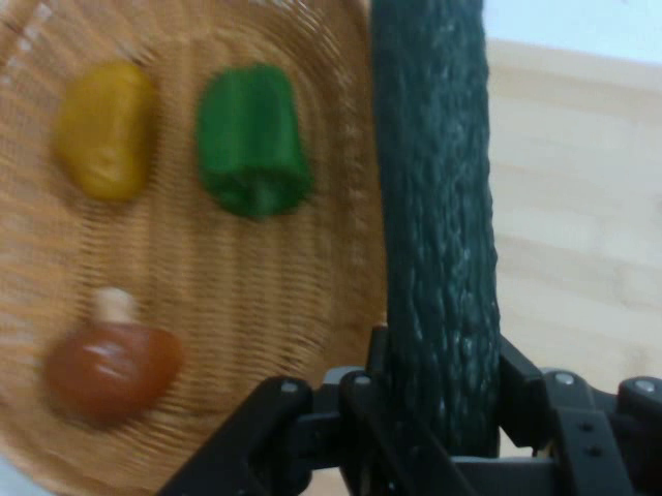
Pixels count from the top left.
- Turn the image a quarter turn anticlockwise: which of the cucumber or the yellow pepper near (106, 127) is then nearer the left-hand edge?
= the yellow pepper
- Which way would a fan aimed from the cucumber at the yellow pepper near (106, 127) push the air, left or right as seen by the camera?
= left
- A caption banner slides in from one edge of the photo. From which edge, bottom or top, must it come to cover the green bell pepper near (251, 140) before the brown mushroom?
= top
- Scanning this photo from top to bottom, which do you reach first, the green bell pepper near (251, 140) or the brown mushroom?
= the green bell pepper
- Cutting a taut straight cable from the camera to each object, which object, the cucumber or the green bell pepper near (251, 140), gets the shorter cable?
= the cucumber
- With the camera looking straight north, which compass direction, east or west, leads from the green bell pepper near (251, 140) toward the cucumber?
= east
